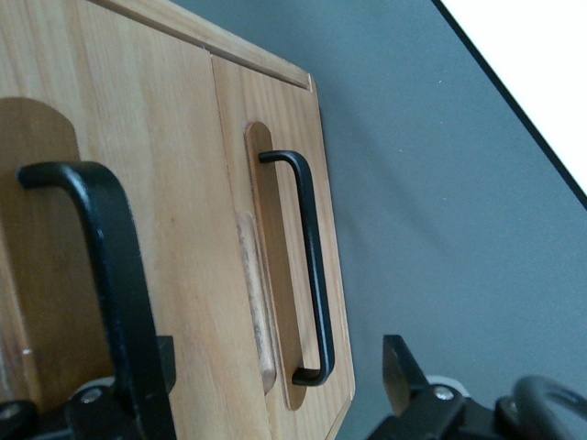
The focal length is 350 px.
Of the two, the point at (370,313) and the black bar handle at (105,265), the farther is the point at (370,313).
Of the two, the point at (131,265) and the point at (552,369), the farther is the point at (552,369).
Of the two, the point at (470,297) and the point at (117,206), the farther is the point at (470,297).
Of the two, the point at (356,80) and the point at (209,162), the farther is the point at (356,80).
